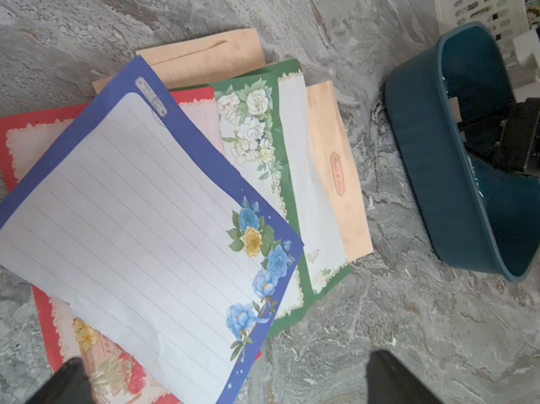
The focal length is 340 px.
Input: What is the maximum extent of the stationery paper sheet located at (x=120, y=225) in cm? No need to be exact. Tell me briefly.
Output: Probably 17 centimetres.
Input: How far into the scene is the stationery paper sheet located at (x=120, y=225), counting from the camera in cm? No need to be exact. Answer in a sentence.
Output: The camera is 19 centimetres from the stationery paper sheet located at (x=120, y=225).
